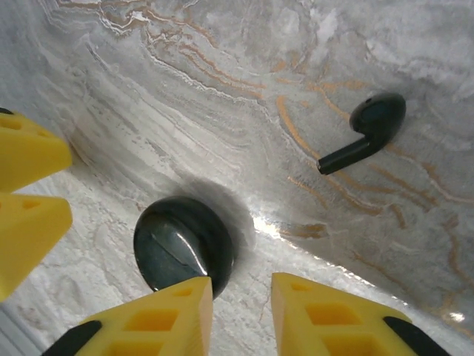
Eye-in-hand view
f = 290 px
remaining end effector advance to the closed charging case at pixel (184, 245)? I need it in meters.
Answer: 0.024 m
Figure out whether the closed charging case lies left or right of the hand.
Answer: Left
